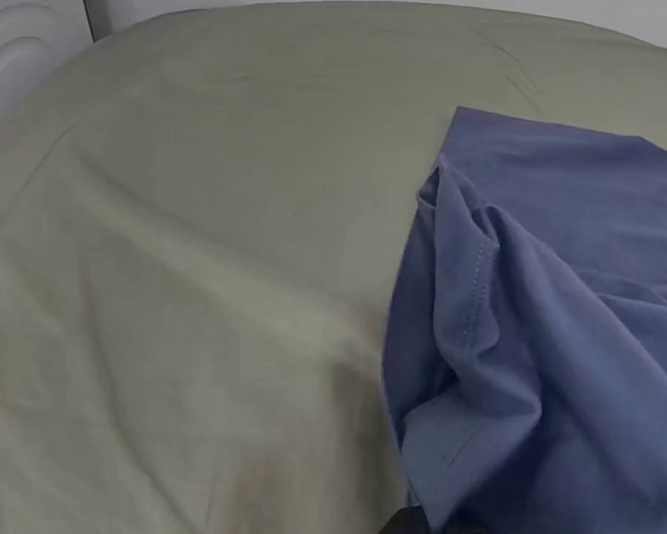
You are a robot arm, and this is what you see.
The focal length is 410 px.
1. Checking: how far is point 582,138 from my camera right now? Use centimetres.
22.6 cm.
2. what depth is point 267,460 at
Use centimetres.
12.7 cm.
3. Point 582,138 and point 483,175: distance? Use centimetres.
8.3 cm.
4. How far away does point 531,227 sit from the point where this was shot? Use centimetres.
18.2 cm.
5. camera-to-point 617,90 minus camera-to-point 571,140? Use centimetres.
11.1 cm.
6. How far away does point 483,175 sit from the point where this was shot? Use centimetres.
21.4 cm.
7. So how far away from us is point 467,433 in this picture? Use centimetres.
11.4 cm.
